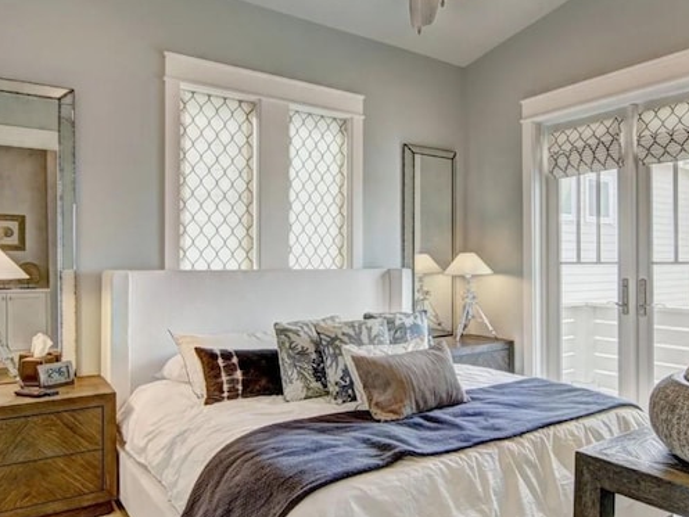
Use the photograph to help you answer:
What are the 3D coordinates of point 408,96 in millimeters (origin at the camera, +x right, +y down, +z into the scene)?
(530, -1339, 4544)

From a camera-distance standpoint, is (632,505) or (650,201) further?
(650,201)

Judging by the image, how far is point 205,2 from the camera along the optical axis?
3.64 meters

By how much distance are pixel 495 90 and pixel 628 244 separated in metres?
1.74

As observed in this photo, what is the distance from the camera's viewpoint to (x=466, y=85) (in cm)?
488

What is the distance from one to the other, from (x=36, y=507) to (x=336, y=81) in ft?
10.7

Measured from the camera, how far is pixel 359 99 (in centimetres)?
425

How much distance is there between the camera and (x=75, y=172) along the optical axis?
3233mm

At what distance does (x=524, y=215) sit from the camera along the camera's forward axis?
432 centimetres

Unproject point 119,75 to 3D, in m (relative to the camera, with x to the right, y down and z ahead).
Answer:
(-1.34, -1.10, 3.39)

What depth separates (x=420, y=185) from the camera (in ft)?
15.2

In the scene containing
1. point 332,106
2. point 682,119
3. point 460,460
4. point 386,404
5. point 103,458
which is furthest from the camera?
point 332,106

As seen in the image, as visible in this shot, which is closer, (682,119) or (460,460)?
(460,460)

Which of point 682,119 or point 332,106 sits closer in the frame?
point 682,119

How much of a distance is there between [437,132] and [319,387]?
9.15 ft

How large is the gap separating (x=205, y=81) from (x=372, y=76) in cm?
137

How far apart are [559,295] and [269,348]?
2.38m

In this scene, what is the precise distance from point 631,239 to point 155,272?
312 cm

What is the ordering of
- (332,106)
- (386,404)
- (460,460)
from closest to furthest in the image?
1. (460,460)
2. (386,404)
3. (332,106)

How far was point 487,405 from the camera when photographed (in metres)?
2.47

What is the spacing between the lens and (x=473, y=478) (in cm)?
184

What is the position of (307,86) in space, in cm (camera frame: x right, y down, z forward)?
(-27, -124, 399)

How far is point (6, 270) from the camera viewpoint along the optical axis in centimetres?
277
